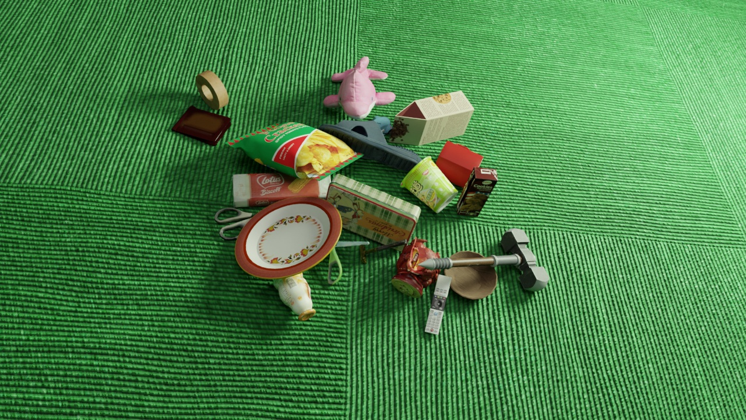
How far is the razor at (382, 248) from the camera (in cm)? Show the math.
Opposite edges: (359, 250), (407, 243)
Physical span across the line of sight ≈ 10.4 cm
Span in pixels = √((407 - 359)² + (250 - 243)²) = 49 px
Focal length ≈ 530 px
Distance from the camera = focal length · physical span / span in pixels = 530 · 10.4 / 49 = 112.5 cm
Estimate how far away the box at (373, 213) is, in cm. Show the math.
Opposite edges: (326, 195), (414, 230)
Physical span across the line of sight ≈ 20.5 cm
Span in pixels = √((414 - 326)² + (230 - 195)²) = 95 px
Distance from the camera = focal length · physical span / span in pixels = 530 · 20.5 / 95 = 114.4 cm
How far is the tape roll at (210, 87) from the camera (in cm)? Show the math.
Opposite edges: (202, 72), (221, 107)
Physical span across the line of sight ≈ 10.0 cm
Span in pixels = √((221 - 202)² + (107 - 72)²) = 40 px
Distance from the camera = focal length · physical span / span in pixels = 530 · 10.0 / 40 = 132.5 cm
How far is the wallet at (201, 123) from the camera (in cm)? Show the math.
Opposite edges: (181, 117), (224, 133)
Physical span across the line of sight ≈ 11.2 cm
Span in pixels = √((224 - 181)² + (133 - 117)²) = 46 px
Distance from the camera = focal length · physical span / span in pixels = 530 · 11.2 / 46 = 129.0 cm
